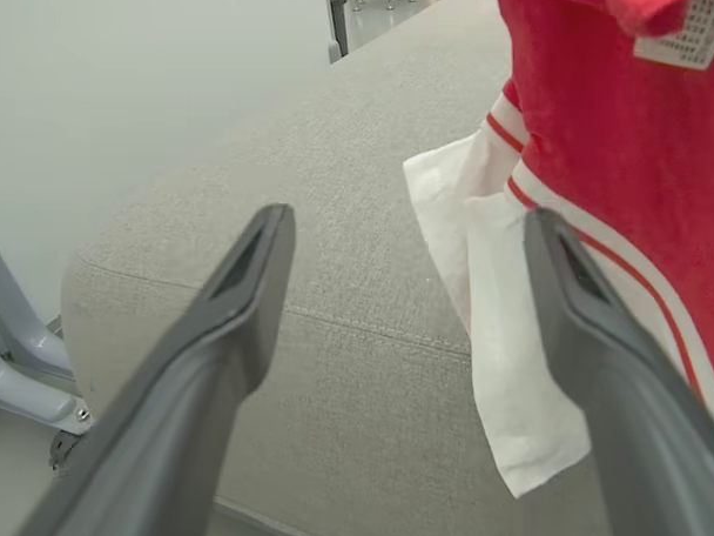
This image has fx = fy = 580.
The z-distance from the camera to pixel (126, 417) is 68mm.
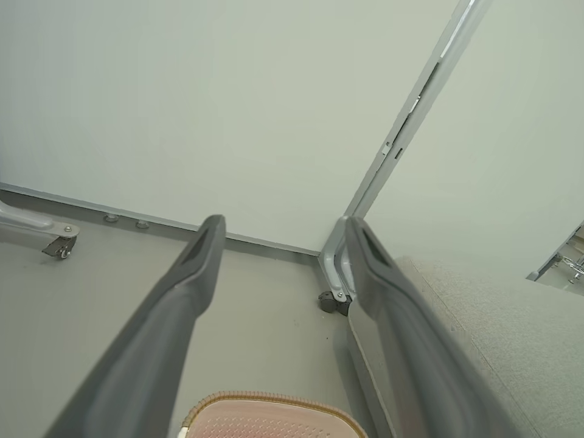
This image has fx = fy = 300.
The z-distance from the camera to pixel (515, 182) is 1038mm.
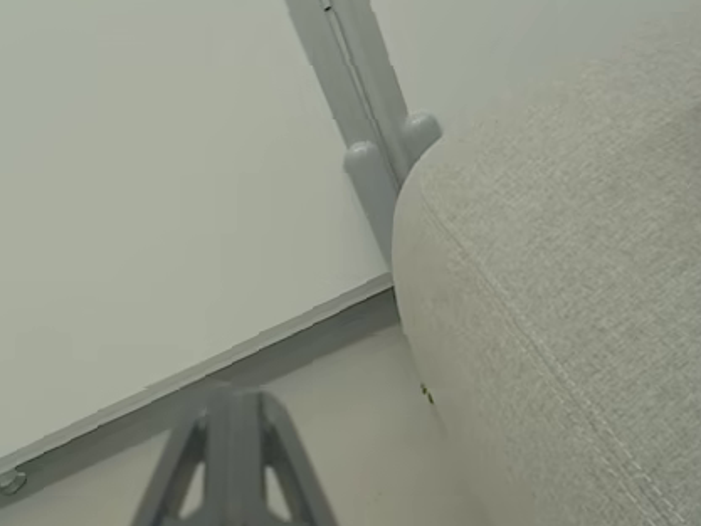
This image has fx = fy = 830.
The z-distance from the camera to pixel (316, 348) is 1037mm.
